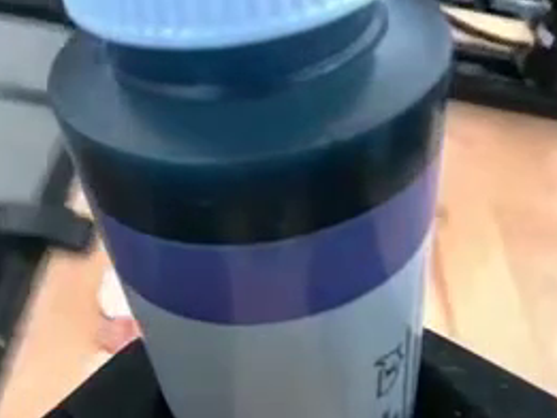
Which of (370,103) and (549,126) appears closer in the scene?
(370,103)

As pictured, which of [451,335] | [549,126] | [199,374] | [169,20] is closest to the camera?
[169,20]

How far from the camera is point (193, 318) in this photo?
0.06 m

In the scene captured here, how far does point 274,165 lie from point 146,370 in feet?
0.14

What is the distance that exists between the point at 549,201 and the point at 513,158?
4.8cm

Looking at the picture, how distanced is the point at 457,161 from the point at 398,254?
18.95 inches

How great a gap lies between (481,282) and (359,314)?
15.31 inches

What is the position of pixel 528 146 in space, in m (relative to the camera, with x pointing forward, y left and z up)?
(0.568, -0.196, 0.049)

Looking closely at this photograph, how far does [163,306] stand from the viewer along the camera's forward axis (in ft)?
0.21

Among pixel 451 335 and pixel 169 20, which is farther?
pixel 451 335

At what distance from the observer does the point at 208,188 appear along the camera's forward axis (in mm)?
53

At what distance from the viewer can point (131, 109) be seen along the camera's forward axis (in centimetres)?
5.5

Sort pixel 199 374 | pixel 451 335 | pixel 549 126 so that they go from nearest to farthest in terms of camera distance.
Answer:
pixel 199 374 < pixel 451 335 < pixel 549 126

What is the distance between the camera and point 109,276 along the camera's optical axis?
374 mm

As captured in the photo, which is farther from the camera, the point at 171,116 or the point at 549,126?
the point at 549,126

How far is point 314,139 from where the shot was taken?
5.2 cm

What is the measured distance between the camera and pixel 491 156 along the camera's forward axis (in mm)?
543

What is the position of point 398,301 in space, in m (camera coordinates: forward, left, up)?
(0.069, -0.011, -0.009)

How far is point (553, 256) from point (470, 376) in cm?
41.3

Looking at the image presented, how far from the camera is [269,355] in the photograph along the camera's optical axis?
6.6cm

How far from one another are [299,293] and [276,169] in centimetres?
1.4

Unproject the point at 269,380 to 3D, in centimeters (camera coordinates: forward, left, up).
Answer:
(6.8, 0.1, -1.7)

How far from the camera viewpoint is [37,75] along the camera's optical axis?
1954 mm
